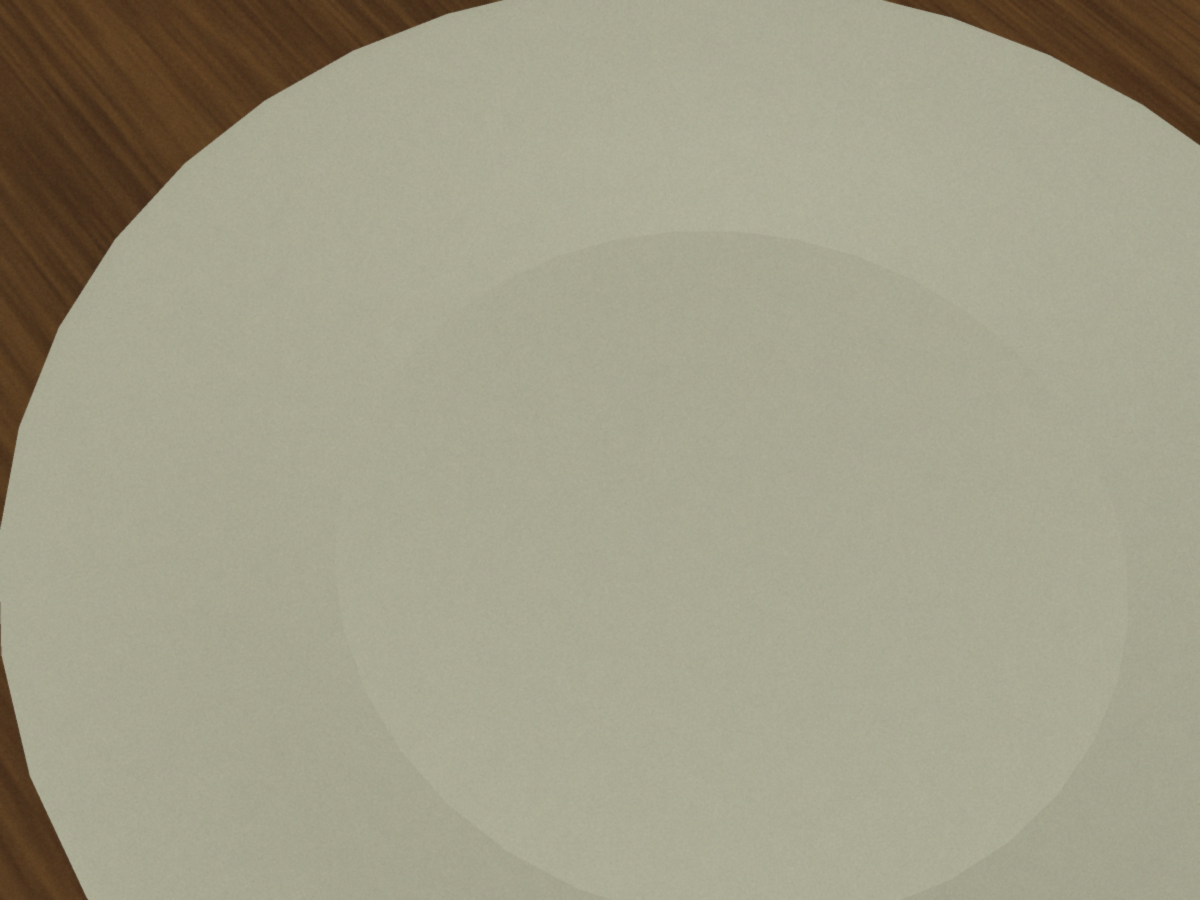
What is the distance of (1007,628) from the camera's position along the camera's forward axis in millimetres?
284

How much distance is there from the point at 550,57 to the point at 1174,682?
0.165 meters

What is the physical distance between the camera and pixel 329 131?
0.318 meters

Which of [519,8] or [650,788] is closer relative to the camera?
[650,788]

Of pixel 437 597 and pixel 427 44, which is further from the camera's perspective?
pixel 427 44

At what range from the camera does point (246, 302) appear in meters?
0.302

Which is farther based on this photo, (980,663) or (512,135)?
(512,135)

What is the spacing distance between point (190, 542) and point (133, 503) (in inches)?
0.44

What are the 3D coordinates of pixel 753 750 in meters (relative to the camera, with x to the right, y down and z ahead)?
(0.024, 0.048, 0.270)

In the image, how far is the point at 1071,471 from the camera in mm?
301

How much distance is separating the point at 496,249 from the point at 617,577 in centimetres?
7.3

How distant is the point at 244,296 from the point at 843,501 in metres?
0.112

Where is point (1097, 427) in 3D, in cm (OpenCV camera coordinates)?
(9.0, -0.4, 30.6)

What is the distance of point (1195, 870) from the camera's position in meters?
0.254

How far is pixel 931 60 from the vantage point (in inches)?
13.16

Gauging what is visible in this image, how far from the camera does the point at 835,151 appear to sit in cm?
33.2

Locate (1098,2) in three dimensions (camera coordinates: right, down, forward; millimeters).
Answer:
(110, -99, 374)

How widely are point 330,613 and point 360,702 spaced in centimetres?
1.7

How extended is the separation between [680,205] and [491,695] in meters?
0.109

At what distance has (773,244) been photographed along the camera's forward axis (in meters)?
0.327

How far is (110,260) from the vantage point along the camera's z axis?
0.295m
